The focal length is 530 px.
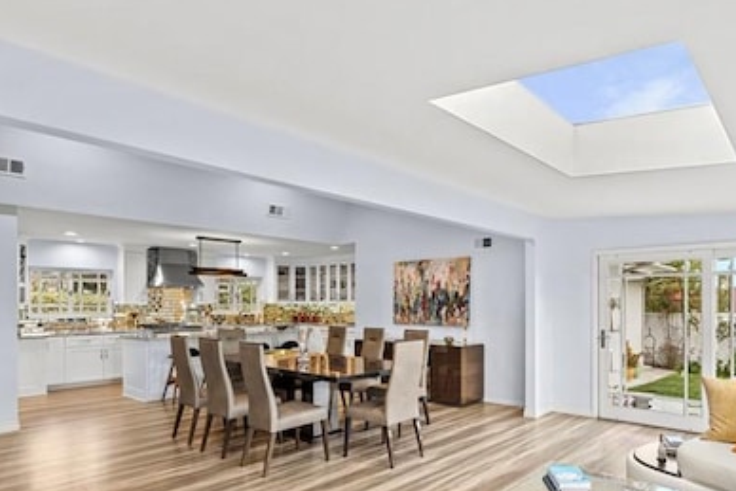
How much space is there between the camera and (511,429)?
543 cm

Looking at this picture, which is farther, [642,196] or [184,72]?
[642,196]

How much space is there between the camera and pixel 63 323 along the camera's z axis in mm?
10123

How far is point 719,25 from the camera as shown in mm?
1835

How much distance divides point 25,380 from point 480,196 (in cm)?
689

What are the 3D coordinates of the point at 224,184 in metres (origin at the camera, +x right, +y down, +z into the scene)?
(-1.81, -0.76, 7.57)

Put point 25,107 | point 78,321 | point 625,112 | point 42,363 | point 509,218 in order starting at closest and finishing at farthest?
point 25,107
point 625,112
point 509,218
point 42,363
point 78,321

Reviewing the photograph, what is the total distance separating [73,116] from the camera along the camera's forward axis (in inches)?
104

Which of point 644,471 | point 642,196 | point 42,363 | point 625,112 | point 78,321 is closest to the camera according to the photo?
point 644,471

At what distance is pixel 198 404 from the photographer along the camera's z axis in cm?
521

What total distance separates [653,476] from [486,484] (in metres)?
1.22

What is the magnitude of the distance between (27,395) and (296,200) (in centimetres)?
455

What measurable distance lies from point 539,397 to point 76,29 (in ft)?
18.2

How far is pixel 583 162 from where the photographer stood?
13.4ft

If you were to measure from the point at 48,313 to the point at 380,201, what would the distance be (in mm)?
8475

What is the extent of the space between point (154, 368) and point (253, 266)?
15.1 feet

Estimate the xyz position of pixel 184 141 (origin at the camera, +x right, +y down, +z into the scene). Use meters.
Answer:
(-0.91, -0.52, 3.03)

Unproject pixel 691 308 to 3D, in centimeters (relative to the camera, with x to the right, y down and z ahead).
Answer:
(358, 68, 539)

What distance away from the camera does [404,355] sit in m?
4.56

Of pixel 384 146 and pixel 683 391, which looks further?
pixel 683 391

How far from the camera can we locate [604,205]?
519 cm

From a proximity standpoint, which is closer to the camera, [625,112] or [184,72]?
[184,72]

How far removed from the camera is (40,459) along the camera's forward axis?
491 cm
